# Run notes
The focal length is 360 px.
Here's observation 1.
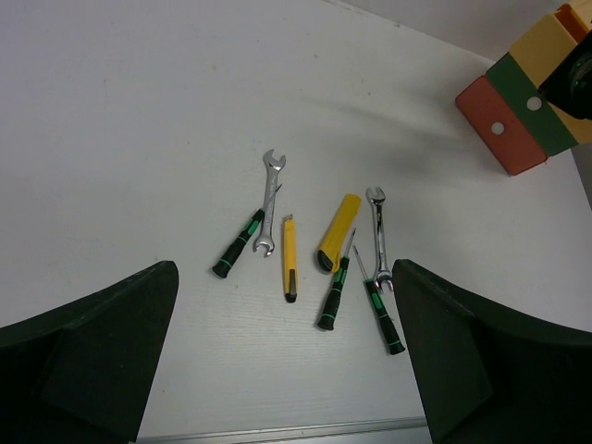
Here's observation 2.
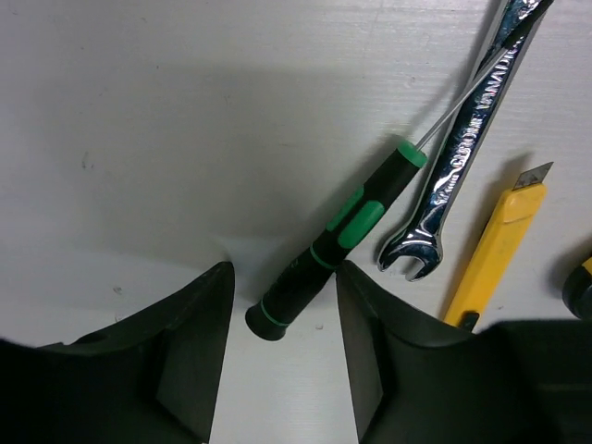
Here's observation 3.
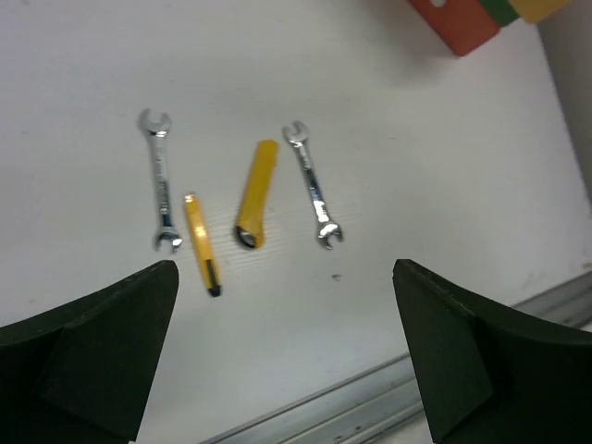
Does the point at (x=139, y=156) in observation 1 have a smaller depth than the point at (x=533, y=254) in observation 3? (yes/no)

yes

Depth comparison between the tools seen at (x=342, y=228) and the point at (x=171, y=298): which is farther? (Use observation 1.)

tools seen at (x=342, y=228)

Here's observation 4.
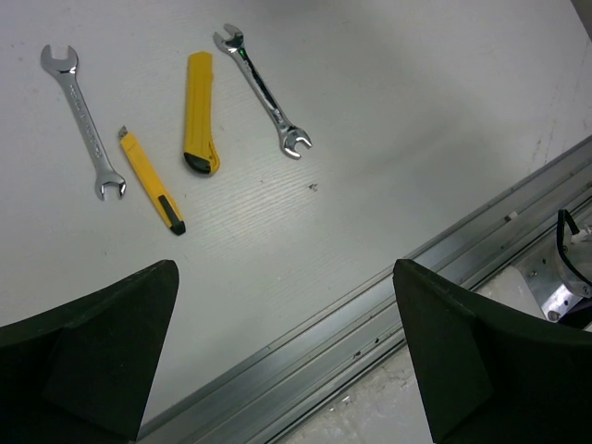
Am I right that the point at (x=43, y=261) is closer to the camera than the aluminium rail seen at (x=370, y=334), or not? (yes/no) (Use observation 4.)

yes

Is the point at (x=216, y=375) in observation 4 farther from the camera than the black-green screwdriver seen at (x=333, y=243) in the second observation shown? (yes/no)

yes

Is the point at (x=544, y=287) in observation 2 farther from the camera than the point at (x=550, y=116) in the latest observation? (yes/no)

no

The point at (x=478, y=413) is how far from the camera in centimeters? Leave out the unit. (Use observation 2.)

3.8

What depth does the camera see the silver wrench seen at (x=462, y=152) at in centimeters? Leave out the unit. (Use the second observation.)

11.6

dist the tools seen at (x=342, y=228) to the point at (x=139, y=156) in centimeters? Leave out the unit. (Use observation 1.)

25.9

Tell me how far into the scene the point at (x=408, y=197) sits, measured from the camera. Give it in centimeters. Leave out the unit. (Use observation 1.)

54.7

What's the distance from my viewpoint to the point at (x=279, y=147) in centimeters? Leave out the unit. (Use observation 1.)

48.7

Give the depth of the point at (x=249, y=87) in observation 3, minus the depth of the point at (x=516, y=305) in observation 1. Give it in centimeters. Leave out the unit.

-14.1

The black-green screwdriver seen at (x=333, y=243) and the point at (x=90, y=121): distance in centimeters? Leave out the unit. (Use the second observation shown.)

8.6

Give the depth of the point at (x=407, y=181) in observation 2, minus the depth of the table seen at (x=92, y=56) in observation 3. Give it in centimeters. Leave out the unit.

-23.5

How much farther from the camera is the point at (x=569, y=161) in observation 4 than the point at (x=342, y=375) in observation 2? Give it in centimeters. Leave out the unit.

30.3

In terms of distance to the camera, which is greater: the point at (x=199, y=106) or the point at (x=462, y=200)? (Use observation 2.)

point at (x=462, y=200)

